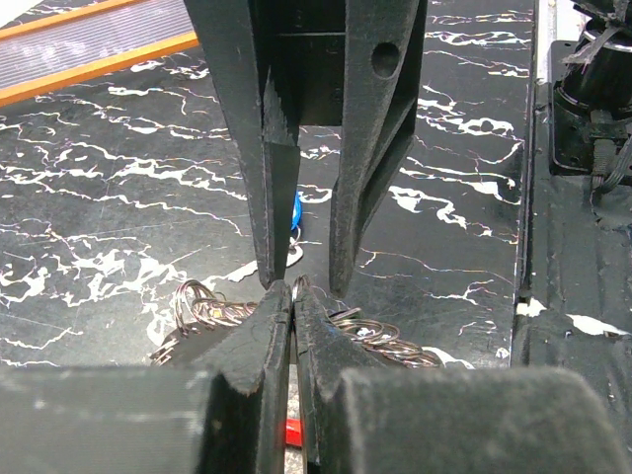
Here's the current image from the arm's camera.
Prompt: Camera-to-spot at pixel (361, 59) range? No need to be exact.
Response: 12 cm

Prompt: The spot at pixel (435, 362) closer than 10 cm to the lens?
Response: No

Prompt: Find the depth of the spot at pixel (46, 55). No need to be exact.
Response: 50 cm

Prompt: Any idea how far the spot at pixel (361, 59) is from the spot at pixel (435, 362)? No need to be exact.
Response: 18 cm

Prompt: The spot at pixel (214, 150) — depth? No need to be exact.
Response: 38 cm

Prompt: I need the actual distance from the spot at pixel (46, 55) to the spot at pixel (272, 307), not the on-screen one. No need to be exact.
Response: 55 cm

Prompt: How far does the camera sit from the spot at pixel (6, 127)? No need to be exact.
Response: 43 cm

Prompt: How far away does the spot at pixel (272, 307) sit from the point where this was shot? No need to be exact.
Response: 12 cm

